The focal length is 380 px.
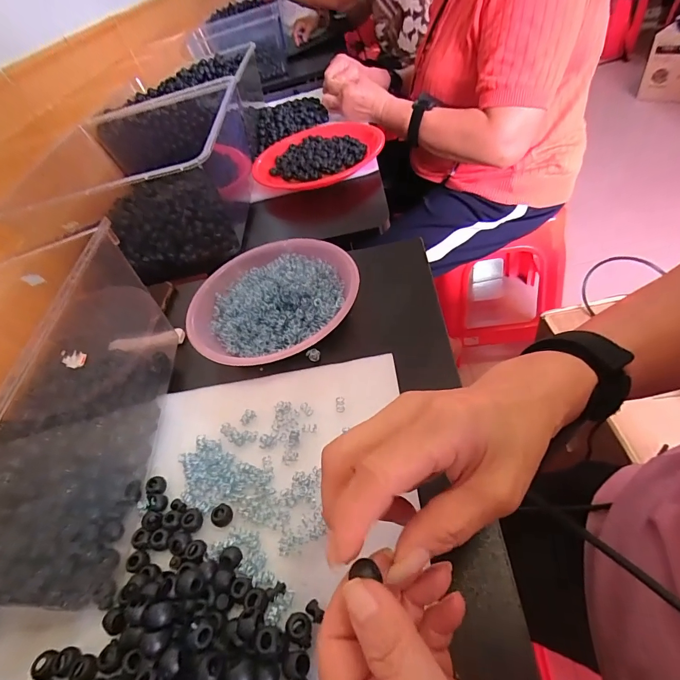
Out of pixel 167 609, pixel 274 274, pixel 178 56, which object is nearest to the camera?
pixel 167 609

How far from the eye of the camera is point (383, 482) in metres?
0.163

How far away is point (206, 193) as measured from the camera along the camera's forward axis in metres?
0.669

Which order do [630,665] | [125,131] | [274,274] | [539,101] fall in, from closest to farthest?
[630,665] < [274,274] < [539,101] < [125,131]

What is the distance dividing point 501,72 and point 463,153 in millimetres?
129

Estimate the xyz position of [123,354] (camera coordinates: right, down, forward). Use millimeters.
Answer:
(-252, 16, 446)

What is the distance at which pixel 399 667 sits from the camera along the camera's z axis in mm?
139

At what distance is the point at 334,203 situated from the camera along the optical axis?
24.79 inches

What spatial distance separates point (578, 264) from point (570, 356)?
1.575 m

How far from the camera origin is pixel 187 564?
0.881ft

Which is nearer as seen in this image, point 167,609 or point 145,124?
point 167,609

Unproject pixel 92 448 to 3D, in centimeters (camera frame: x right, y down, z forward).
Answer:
(-22.0, 9.7, 34.1)

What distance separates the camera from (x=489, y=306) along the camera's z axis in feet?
4.610

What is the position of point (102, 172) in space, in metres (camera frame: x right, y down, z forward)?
(-0.439, -0.310, 0.706)

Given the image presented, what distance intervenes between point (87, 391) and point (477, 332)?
101.2 cm

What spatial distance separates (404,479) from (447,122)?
710mm

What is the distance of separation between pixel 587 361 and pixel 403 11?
5.203 ft

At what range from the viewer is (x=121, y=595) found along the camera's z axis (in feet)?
0.871

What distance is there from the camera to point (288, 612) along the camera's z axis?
9.53 inches

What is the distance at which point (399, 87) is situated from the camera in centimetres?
100.0

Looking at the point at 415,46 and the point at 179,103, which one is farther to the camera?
the point at 415,46

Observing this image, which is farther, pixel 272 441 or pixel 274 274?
pixel 274 274

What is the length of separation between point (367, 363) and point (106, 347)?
0.321m
